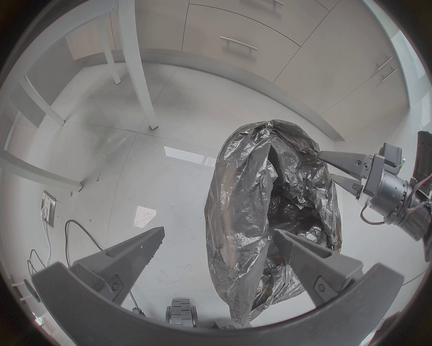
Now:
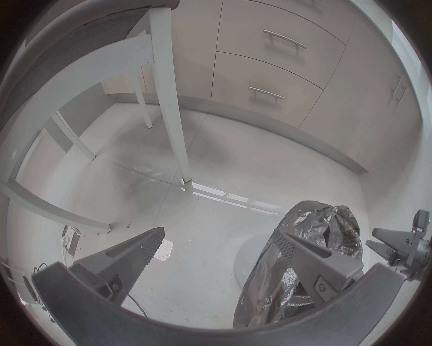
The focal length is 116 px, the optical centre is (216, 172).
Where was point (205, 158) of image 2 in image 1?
[173, 106]
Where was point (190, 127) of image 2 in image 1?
[159, 79]
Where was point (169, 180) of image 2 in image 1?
[136, 128]
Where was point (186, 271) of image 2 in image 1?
[155, 217]
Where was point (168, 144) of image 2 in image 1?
[136, 96]
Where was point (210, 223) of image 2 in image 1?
[177, 166]
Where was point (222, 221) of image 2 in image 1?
[189, 165]
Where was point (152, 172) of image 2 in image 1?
[119, 124]
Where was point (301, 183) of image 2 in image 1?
hidden
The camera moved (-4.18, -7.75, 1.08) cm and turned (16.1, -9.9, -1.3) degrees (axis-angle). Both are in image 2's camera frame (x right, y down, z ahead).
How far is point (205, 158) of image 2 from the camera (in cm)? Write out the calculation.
Match in image 1: (173, 106)
Lens distortion: too large to triangulate
Estimated depth ≈ 46.6 cm
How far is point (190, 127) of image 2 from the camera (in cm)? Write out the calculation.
Match in image 1: (159, 79)
Lens distortion: too large to triangulate
Estimated depth ≈ 55.5 cm
